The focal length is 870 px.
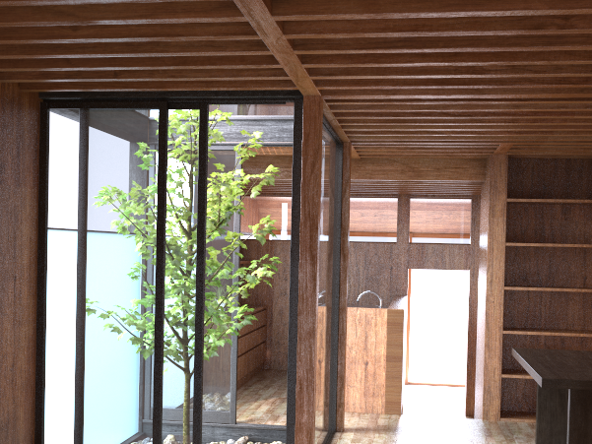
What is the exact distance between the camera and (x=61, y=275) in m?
5.08

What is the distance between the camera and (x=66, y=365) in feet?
16.6

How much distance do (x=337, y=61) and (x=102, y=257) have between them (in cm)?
190

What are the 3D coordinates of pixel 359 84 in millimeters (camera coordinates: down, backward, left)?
(-713, -4594, -325)

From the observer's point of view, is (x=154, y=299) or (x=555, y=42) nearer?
(x=555, y=42)

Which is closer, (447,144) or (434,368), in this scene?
(447,144)

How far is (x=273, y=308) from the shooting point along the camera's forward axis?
10.4 metres

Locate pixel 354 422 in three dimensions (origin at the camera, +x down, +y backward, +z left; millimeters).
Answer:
(1682, -7249, -486)

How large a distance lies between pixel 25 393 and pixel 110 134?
158 centimetres

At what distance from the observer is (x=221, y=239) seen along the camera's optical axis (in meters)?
7.08

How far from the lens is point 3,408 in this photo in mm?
4666

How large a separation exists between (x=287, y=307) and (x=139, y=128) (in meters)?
5.57

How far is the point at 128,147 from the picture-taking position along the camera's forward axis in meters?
5.05

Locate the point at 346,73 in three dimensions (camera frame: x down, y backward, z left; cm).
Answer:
(-72, -432, -24)

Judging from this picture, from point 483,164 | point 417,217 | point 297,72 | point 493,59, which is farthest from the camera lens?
point 417,217

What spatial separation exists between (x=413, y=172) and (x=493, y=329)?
1621 millimetres

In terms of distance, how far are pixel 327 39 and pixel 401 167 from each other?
176 inches

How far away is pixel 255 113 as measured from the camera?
7.08m

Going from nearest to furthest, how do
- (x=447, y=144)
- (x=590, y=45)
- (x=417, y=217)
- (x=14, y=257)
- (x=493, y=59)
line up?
(x=590, y=45), (x=493, y=59), (x=14, y=257), (x=447, y=144), (x=417, y=217)

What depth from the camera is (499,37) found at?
3.68 meters

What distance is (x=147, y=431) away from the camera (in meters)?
4.98

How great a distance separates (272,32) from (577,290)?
4873 mm

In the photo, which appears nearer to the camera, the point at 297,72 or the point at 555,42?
the point at 555,42
